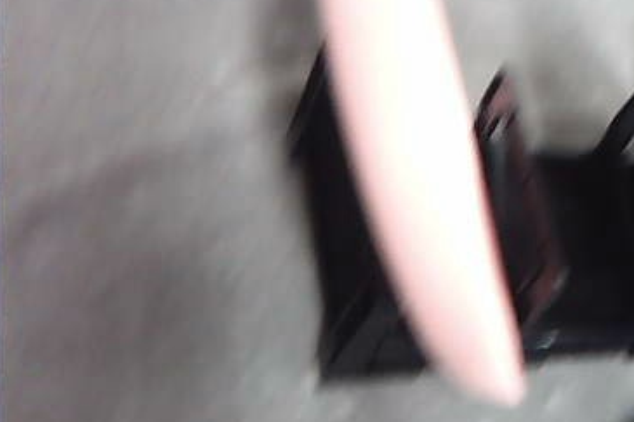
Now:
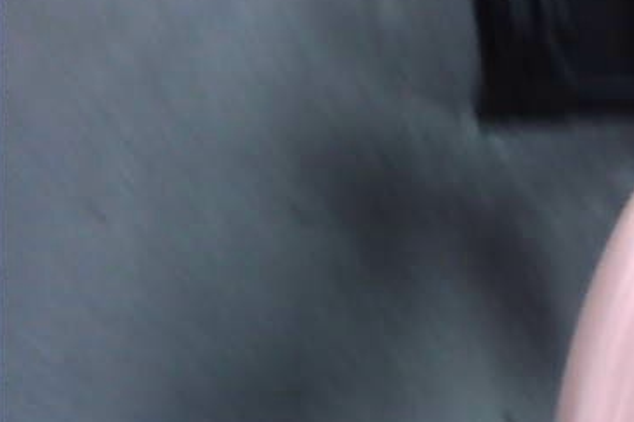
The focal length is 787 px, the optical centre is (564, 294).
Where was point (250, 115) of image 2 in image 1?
[52, 391]
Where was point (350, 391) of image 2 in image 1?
out of view
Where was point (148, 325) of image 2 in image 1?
out of view
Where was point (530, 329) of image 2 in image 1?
out of view
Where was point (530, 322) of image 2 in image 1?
out of view
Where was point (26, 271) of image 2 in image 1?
out of view
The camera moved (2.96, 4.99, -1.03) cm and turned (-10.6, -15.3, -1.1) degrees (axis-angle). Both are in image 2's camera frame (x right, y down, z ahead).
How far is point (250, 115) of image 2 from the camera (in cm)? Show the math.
Match in image 1: (52, 391)
Lens distortion: small
With the camera's turn undone = (52, 391) rotated by (10.6, 15.3, 1.1) degrees = (314, 234)
Shift in y = 234 − 115 = 119 px
Pixels from centre = 234 − 294 = -60 px
Depth = (focal length × move down − pixels from centre × move ahead) ÷ shift = (787 × 4.99 − (-60) × (-1.03)) ÷ 119 = (3927.13 − 61.8) ÷ 119 = 3865.33 ÷ 119 = 32.5 cm
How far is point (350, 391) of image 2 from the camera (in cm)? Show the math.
Match in image 1: out of view, so can't triangulate
Depth ≈ 30.8 cm
